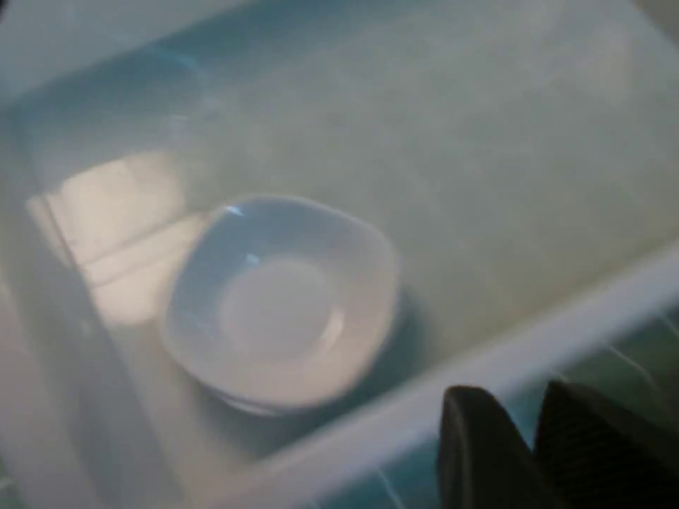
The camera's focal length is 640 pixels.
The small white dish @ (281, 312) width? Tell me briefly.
I'd estimate 0.129 m.

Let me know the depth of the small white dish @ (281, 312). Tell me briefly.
The camera is 0.383 m from the small white dish @ (281, 312).

